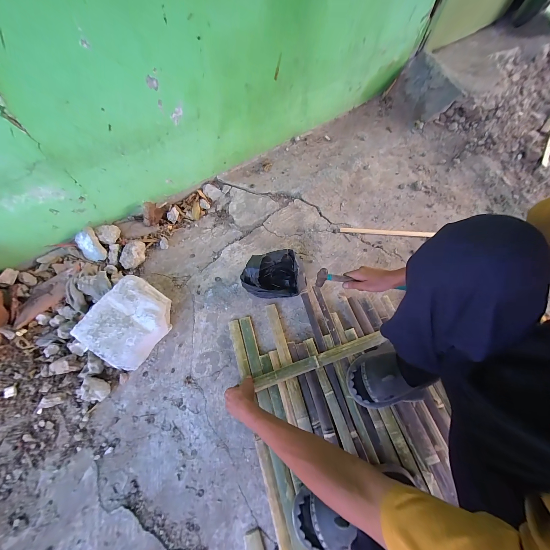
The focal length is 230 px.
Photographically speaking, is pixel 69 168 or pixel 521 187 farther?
pixel 521 187

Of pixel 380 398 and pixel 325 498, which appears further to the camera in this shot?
pixel 380 398

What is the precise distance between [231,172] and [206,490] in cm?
105.5

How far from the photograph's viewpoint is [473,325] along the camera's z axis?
27.6 centimetres

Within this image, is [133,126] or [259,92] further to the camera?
[259,92]

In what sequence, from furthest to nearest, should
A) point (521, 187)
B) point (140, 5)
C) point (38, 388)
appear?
1. point (521, 187)
2. point (38, 388)
3. point (140, 5)

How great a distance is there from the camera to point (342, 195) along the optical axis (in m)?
0.934

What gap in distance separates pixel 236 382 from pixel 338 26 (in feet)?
3.962

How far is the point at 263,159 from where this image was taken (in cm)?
98.3

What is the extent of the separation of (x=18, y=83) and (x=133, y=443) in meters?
0.896

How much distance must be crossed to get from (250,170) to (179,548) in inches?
46.52

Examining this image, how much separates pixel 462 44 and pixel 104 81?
5.706 feet

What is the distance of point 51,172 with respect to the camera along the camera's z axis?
632 millimetres

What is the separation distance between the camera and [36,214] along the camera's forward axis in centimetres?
70.0

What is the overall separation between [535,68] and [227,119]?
1698 millimetres

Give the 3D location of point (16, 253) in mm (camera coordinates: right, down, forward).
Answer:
(-861, -72, 772)

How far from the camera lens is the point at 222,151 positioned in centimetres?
89.5

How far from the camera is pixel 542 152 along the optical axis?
0.985 m

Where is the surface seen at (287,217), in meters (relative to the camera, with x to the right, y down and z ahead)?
(0.048, -0.223, 0.896)

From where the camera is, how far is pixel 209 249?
863 mm

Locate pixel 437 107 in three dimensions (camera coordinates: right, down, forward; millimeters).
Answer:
(695, -718, 991)

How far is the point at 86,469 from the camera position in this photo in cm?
62.3

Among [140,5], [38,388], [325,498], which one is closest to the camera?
[325,498]
